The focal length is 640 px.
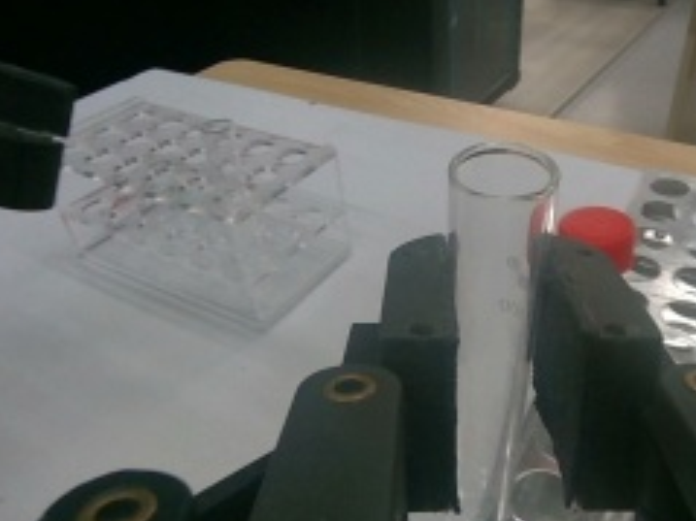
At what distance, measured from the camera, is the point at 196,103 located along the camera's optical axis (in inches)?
24.17

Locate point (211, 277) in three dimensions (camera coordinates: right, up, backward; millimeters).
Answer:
(-72, -10, -359)

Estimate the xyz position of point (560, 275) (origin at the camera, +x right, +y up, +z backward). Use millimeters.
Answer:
(30, -2, -87)

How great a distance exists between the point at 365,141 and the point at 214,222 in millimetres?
228

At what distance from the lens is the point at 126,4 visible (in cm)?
108.4

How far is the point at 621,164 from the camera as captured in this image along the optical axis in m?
0.489

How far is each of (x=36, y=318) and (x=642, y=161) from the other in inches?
17.31

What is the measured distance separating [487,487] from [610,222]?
0.086 metres

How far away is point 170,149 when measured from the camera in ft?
1.239

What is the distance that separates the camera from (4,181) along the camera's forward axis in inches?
8.27

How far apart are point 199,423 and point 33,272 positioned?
18.2cm

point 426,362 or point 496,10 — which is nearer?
point 426,362

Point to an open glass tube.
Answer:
(499, 309)

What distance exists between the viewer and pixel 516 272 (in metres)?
0.086

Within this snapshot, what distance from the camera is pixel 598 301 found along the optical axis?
7.9 cm

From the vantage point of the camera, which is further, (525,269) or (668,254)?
(668,254)

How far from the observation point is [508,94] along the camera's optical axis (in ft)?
7.445

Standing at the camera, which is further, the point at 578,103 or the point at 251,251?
the point at 578,103
